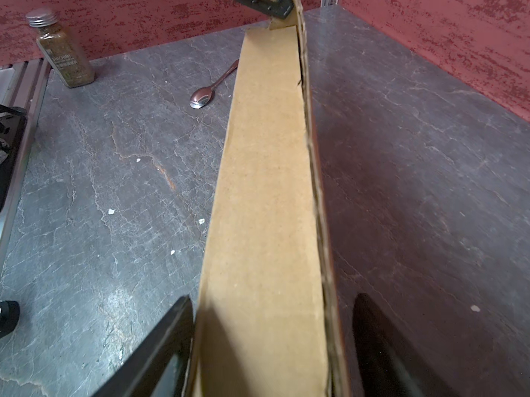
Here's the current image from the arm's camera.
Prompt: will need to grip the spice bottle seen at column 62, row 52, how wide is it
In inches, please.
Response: 2 inches.

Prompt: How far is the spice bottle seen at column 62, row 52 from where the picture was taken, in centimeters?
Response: 44 centimeters.

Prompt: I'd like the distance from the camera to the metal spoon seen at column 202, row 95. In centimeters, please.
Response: 44 centimeters.

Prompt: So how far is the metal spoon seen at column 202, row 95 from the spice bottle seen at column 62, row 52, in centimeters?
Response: 25 centimeters.

